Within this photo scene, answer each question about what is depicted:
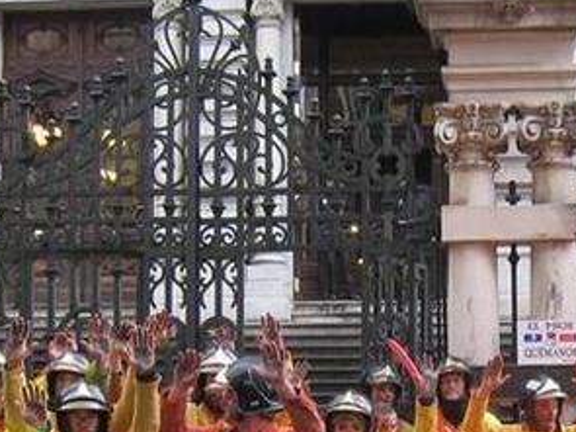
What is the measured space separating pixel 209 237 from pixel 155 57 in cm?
132

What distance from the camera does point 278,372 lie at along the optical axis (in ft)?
27.3

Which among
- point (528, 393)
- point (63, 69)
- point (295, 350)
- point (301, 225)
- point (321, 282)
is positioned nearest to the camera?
point (528, 393)

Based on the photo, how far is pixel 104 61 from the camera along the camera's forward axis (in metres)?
24.2

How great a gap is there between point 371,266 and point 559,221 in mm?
1322

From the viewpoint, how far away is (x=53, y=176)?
12.9 m

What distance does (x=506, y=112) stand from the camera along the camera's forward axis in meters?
12.2

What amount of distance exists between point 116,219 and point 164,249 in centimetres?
40

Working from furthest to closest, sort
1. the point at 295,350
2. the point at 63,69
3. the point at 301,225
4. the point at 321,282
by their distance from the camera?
the point at 63,69 > the point at 321,282 > the point at 295,350 > the point at 301,225

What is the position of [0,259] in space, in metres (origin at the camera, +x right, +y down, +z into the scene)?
(-1.97, 0.29, 12.87)

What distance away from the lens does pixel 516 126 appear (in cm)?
1221

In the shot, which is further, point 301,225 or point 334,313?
point 334,313

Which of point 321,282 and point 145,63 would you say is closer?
point 145,63

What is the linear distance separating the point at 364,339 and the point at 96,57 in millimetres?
12652

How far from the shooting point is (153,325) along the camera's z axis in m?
8.80

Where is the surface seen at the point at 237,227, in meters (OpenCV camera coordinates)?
(-0.34, 0.08, 12.64)

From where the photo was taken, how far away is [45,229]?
12819mm

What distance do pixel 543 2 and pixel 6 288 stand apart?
4.18m

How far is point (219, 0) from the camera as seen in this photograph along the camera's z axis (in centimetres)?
2327

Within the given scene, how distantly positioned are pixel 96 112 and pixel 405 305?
2.48 metres

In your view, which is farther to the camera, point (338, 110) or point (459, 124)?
point (338, 110)

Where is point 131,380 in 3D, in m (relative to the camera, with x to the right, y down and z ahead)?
(-0.72, 0.75, 8.61)

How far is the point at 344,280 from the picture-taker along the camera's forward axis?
1799 centimetres
